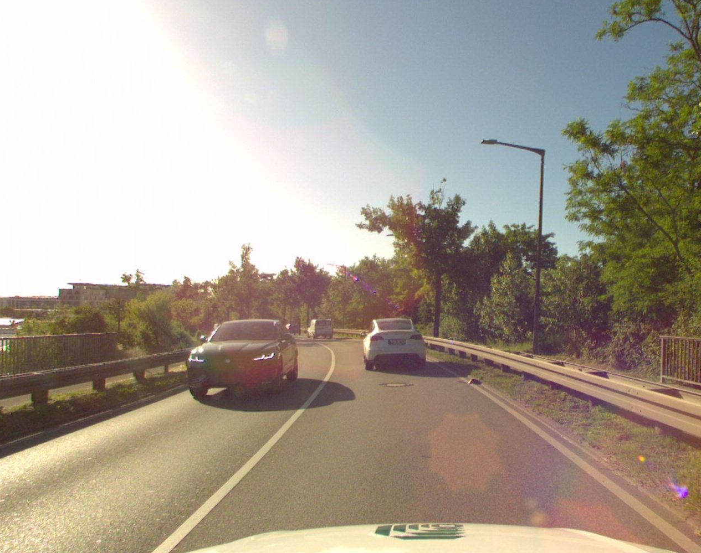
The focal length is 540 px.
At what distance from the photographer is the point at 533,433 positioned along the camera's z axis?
663 centimetres

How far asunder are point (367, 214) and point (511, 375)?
16.2m

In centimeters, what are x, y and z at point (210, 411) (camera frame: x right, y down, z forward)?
(-239, 234, 956)

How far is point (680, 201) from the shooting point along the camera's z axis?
554 inches

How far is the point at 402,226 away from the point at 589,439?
21650 millimetres

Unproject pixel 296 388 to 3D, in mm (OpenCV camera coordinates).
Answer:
(-1199, 2590, 12468)

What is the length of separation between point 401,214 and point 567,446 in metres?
23.3

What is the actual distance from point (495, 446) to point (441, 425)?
58.1 inches

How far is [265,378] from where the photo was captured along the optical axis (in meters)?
11.9

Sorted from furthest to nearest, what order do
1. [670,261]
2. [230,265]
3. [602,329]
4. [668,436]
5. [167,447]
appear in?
[230,265]
[602,329]
[670,261]
[167,447]
[668,436]

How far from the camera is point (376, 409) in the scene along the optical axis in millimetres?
8990

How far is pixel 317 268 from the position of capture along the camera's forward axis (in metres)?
75.6

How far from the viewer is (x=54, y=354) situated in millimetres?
15638

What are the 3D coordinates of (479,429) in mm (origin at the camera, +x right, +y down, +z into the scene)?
(1777, 2068, 7068)

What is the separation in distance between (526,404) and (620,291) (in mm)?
7451

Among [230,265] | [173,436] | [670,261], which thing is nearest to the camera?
[173,436]

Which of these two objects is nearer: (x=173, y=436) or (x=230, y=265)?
(x=173, y=436)

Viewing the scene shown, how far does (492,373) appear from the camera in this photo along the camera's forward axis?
12880 millimetres

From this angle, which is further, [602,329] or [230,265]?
[230,265]

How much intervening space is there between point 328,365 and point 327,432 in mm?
11534

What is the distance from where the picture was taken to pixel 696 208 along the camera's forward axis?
13144 millimetres

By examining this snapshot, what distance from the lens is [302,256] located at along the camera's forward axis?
75.9 metres

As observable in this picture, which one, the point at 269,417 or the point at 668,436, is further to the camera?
the point at 269,417
